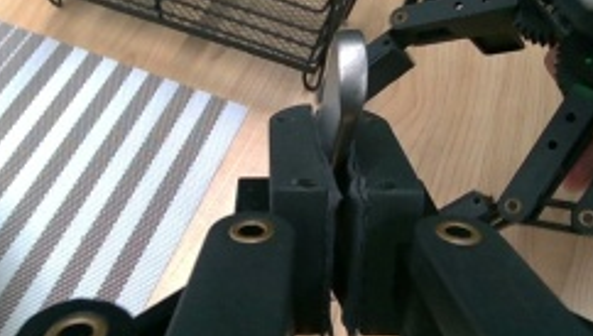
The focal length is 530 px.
- depth check: the spot at (469,251) vs the spot at (153,69), which is farther
= spot at (153,69)
- How far back from the lens is the spot at (99,84)? Answer in cm. Leave out the unit.
= 33.6
- Quick one: the spot at (584,219) or the spot at (552,89), which is farther out from the camera?
= spot at (552,89)
- Report the depth value at the spot at (86,207). Answer in cm. Leave out the unit.
= 29.5
- Any idea how far the spot at (153,69) is from the spot at (584,219)? Answer in cm. Leave out the unit.
= 26.5
- the depth at the spot at (121,278)? Answer in cm. Leave out the unit.
= 27.7
- What distance is there between the spot at (552,89) and the spot at (121,278)? Answer in cm. Leave out the unit.
= 28.7
